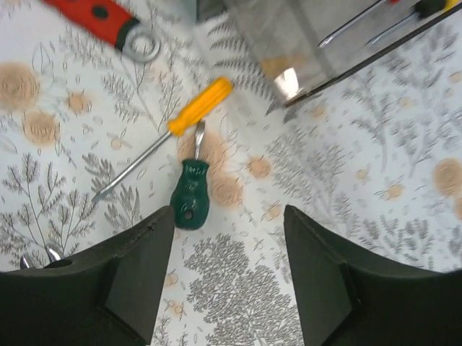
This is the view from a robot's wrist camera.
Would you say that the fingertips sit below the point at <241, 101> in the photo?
Yes.
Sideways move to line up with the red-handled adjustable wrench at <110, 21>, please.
About 10.2 cm to the left, I think.
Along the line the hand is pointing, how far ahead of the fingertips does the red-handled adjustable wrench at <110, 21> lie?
Estimated 17.1 cm.
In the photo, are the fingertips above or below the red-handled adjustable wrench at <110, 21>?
The fingertips appear below the red-handled adjustable wrench at <110, 21> in the photo.
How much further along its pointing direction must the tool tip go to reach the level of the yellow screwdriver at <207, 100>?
It's 12.9 cm.
